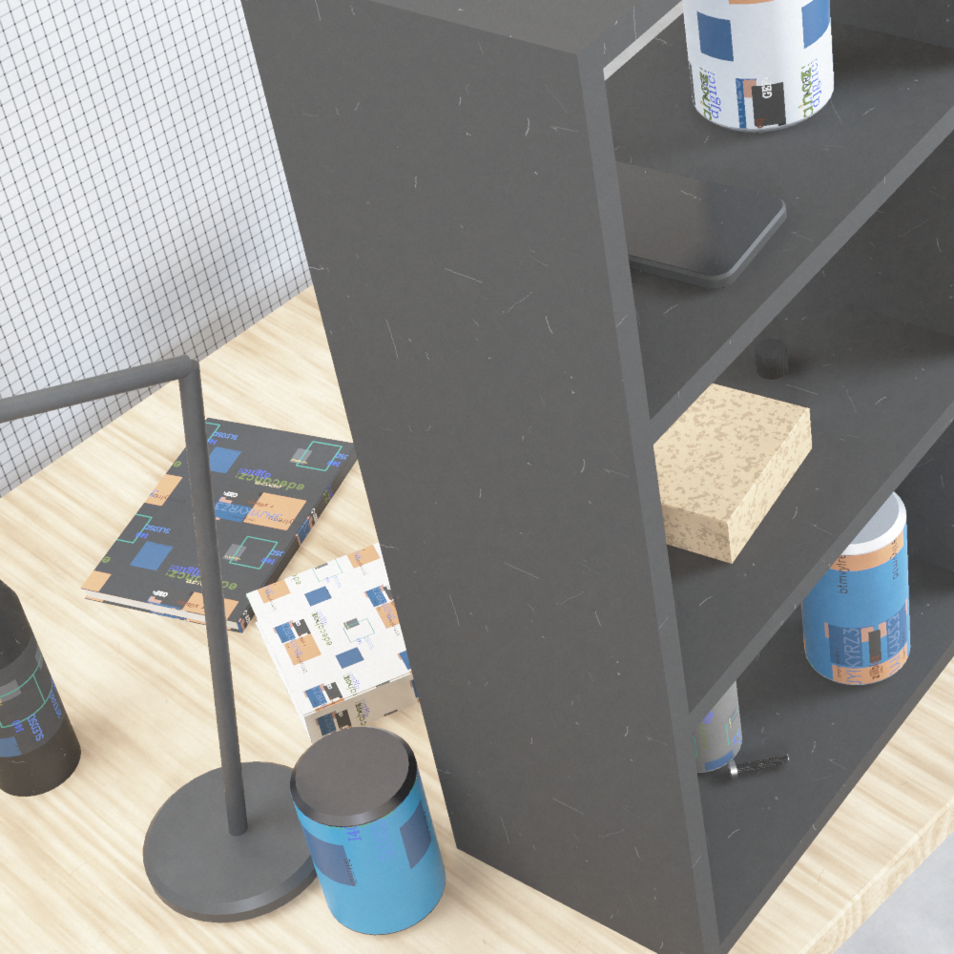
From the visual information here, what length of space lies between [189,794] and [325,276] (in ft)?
1.52

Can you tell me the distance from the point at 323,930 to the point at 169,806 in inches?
5.44

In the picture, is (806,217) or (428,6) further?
(806,217)

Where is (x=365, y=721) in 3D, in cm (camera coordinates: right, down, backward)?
(-7.2, 15.9, -141.1)

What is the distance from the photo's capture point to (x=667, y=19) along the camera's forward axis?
3524mm

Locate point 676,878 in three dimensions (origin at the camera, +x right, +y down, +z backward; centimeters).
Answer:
(10.9, 21.8, -117.6)

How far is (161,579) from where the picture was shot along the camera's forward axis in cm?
153.0

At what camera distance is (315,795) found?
4.028ft

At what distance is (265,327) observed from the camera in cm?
175.1

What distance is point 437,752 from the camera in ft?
4.14

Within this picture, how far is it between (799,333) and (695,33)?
0.861ft

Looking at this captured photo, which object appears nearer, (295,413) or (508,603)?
(508,603)

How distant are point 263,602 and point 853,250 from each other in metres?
0.47

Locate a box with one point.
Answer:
[727,467]

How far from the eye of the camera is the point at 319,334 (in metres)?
1.73

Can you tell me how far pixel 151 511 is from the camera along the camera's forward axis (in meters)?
1.59

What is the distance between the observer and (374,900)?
1257 mm

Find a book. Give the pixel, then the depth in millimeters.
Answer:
[251, 520], 1562 millimeters

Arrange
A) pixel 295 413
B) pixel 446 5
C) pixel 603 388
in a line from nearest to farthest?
pixel 446 5 < pixel 603 388 < pixel 295 413
